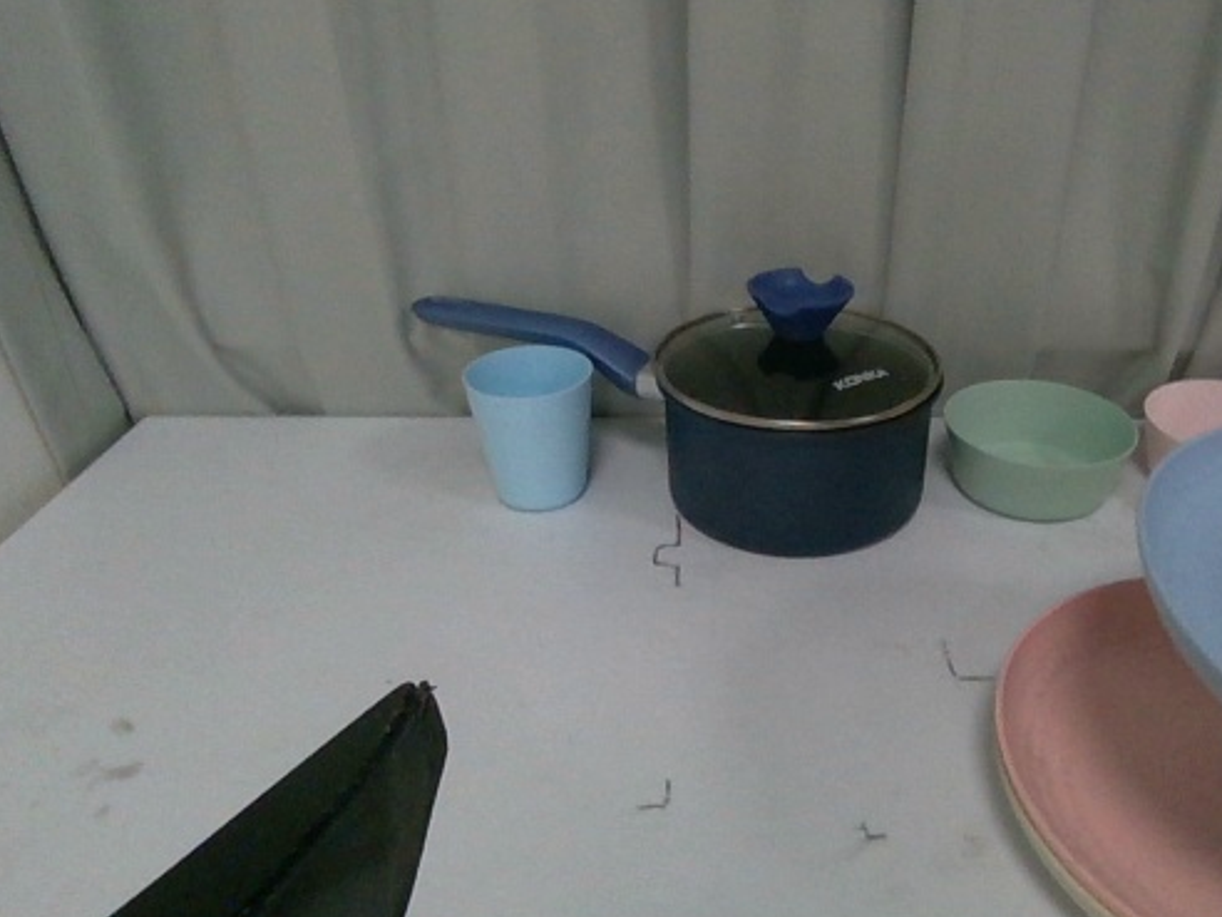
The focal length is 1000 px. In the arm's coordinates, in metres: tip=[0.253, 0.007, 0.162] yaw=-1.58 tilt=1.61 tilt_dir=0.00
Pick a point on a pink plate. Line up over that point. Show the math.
Pink plate: pixel (1133, 791)
Where the gripper would land: below the picture
Error right in the picture ≈ 0.160 m
Error up in the picture ≈ 0.220 m
Picture right, in the arm's axes = (cos(yaw), sin(yaw)) = (cos(-1.58), sin(-1.58)) = (-0.009, -1.000)
Picture up, in the arm's axes = (-sin(yaw), cos(yaw)) = (1.000, -0.009)
Move = error right × picture right + error up × picture up = 0.160 × (-0.009, -1.000) + 0.220 × (1.000, -0.009) = (0.219, -0.162) m
New position = tip + move = (0.253, 0.007) + (0.219, -0.162) = (0.472, -0.155) m
Distance to move = √(0.219² + (-0.162)²) = 0.272 m
Lined up before the move (within 0.02 m)? 0.272 ≥ 0.02, so no
